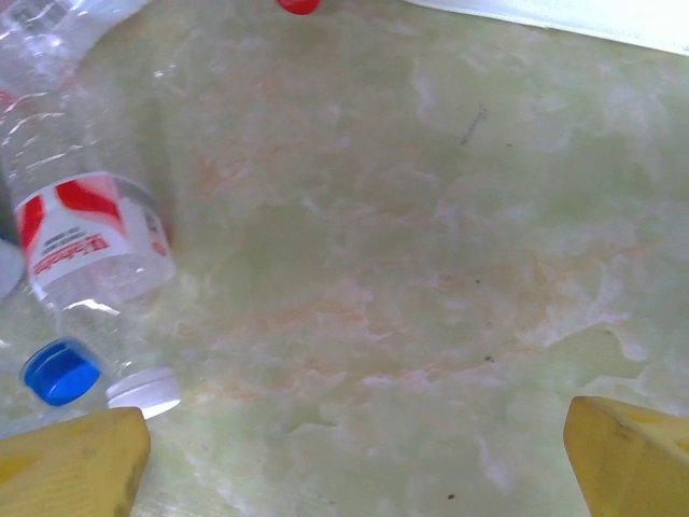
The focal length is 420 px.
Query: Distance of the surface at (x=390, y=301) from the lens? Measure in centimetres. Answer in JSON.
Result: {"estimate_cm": 23.4}
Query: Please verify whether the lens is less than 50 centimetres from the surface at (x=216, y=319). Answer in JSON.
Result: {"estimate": true}
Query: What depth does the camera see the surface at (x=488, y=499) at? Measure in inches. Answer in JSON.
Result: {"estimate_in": 8.2}
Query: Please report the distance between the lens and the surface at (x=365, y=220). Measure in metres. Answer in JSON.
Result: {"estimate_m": 0.246}
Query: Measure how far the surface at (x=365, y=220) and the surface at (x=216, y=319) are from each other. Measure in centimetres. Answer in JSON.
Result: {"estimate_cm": 10.5}
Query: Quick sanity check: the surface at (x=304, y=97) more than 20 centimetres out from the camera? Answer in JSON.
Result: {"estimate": true}
